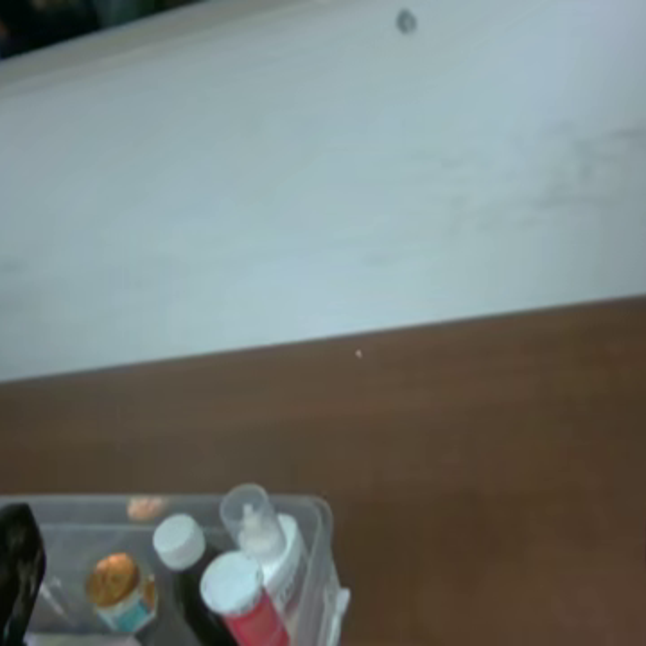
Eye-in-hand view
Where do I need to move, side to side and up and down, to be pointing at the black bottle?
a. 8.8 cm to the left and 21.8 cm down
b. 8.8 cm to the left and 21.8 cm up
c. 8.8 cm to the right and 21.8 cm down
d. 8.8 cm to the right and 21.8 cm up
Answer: a. 8.8 cm to the left and 21.8 cm down
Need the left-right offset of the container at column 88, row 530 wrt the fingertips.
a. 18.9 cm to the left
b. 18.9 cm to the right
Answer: a. 18.9 cm to the left
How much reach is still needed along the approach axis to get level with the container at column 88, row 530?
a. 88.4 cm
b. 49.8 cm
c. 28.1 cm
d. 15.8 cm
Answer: c. 28.1 cm
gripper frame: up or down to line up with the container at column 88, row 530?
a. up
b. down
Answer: b. down
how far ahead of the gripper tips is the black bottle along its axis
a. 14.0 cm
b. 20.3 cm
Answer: b. 20.3 cm
